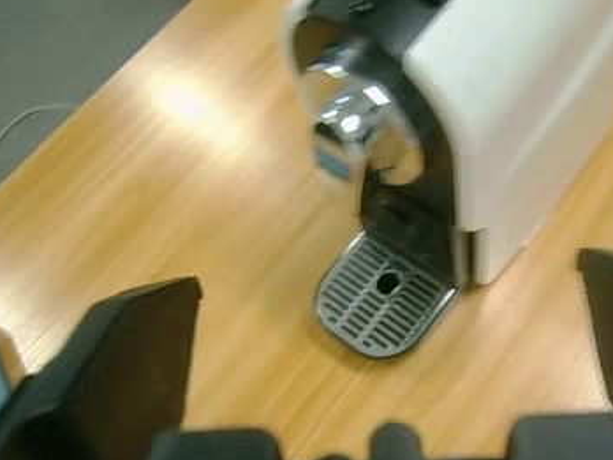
Operator: Quick one: depth of the metal drip tray seen at 381,291? (in inches) Return JSON.
Robot: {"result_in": 14.2}
Operator: Which lies at the greater depth: the white coffee machine seen at 555,16 or the point at 108,457? Return JSON.
Robot: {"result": "white coffee machine seen at 555,16"}
Operator: What's the camera's distance to the point at 129,136? (in inches) Return JSON.
Robot: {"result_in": 20.9}
Operator: What's the camera's distance to the point at 106,4? (in inches) Return JSON.
Robot: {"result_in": 75.0}
